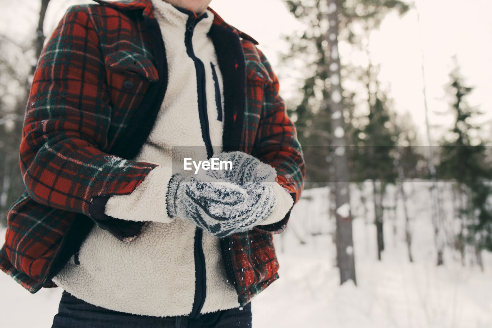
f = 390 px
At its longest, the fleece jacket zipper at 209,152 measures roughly 64.9 centimeters.
